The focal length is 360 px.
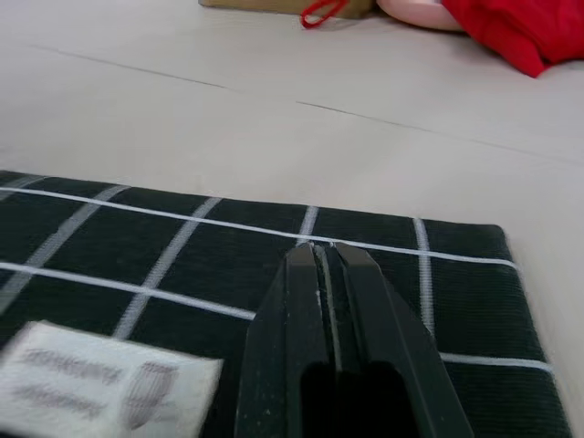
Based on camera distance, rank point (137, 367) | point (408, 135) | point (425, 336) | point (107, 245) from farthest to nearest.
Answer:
point (408, 135) > point (107, 245) > point (137, 367) > point (425, 336)

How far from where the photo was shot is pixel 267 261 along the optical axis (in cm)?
11.5

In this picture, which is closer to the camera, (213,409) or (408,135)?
(213,409)

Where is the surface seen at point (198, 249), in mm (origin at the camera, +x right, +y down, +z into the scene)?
(-30, 10, 119)

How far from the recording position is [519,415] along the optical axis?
7.9 cm

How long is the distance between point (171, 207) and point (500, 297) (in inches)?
4.52

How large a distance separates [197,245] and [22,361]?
5.5cm

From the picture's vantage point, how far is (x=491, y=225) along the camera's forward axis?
0.135 m

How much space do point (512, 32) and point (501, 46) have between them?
0.012 metres

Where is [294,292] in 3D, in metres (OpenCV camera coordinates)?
(0.001, 0.014, 0.068)

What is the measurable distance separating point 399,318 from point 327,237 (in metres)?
0.060

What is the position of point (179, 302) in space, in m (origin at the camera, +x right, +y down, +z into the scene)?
(-0.032, 0.024, 0.103)

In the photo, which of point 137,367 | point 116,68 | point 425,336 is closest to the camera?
point 425,336

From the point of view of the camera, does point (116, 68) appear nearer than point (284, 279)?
No

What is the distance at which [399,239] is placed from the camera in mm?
125

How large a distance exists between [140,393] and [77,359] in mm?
20

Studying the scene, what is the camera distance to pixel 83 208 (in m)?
0.131

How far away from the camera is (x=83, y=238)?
12.1 centimetres

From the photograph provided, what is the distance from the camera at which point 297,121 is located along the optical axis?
22.5 centimetres

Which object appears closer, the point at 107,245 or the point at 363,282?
the point at 363,282

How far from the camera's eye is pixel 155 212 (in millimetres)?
133

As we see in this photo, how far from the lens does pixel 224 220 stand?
13.0 centimetres

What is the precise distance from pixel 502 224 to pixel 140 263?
143 mm
